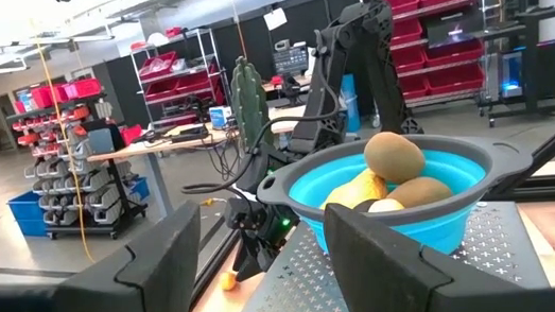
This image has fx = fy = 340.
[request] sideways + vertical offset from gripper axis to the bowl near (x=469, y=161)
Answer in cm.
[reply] right 21.7 cm, down 5.7 cm
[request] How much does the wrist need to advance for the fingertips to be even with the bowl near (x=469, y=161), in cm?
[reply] 21.2 cm
